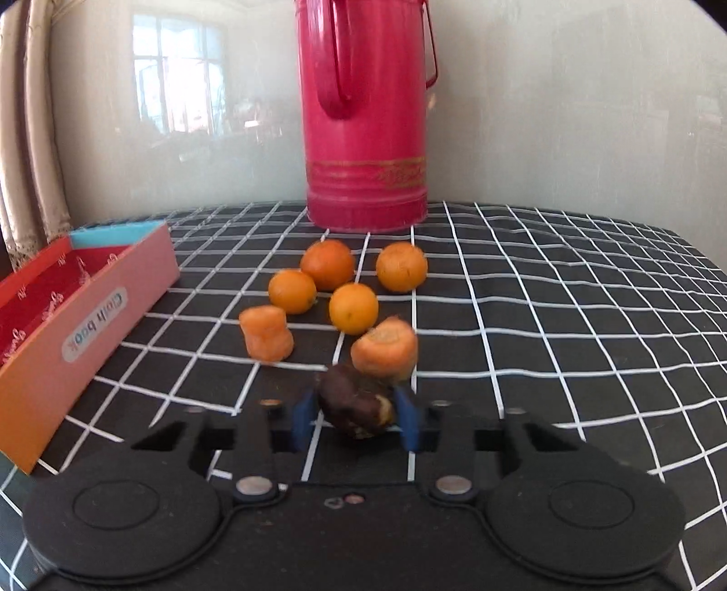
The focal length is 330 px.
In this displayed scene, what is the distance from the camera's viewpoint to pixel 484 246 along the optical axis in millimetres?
318

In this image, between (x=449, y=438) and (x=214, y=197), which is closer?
(x=449, y=438)

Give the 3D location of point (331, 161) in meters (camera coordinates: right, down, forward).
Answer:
(-0.024, -0.151, 0.324)

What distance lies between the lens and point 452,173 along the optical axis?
0.437m

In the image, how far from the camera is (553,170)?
0.407 meters

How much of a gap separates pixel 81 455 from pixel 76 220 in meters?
0.675

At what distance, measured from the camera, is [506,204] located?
44.8 cm

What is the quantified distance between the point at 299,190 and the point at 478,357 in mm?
384

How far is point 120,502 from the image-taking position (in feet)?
0.139

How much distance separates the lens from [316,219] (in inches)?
14.75

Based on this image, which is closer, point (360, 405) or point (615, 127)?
point (360, 405)

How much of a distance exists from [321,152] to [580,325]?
0.291 m

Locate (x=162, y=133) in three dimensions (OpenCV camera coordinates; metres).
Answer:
(-0.322, -0.292, 0.443)

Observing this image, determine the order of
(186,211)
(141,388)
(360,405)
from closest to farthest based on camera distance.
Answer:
(360,405), (141,388), (186,211)

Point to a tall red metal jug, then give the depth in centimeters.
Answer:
(365, 113), 28.6 centimeters

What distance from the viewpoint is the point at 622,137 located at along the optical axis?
0.349 meters

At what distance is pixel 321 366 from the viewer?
190 mm

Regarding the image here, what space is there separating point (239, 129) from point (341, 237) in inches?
10.54

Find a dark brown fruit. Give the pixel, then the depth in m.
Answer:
(354,407), 0.119 m
